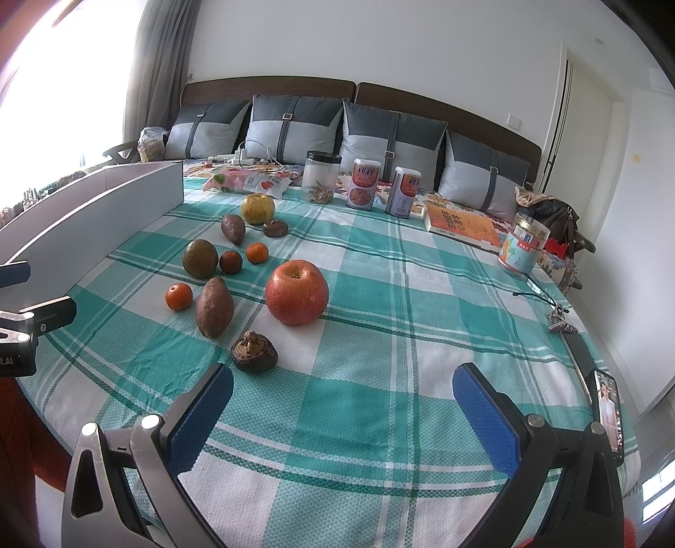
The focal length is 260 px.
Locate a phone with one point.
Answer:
(608, 411)

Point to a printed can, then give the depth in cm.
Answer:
(523, 245), 43.8 cm

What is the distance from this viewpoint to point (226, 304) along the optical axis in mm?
231

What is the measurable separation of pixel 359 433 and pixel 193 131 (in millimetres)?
1734

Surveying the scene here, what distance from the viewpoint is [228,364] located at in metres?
0.212

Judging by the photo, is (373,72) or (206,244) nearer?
(206,244)

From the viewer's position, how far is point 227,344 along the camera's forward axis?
229mm

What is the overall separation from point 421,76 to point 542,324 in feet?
5.171

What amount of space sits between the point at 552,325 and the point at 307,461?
0.418m

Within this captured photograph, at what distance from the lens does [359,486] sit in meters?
0.146

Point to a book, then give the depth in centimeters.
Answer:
(462, 222), 59.9 centimeters

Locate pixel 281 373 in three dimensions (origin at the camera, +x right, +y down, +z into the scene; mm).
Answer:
(-53, 74, 217)

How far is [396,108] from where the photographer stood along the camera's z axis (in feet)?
3.930

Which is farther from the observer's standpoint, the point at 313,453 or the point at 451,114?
the point at 451,114

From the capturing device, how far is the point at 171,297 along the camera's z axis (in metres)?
0.239

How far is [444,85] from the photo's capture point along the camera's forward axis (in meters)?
1.139

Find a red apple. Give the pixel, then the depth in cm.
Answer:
[297,292], 24.3 cm

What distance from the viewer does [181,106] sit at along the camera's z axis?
49.15 inches

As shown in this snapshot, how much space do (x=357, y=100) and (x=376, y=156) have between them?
1.337ft

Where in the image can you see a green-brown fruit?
(200, 258)

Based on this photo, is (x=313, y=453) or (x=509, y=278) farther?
(x=509, y=278)

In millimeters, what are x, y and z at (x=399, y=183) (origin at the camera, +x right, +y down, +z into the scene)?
(134, -247, 560)

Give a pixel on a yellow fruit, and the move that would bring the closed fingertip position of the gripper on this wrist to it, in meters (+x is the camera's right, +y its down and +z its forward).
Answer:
[257, 208], offset (-0.148, -0.179, 0.293)
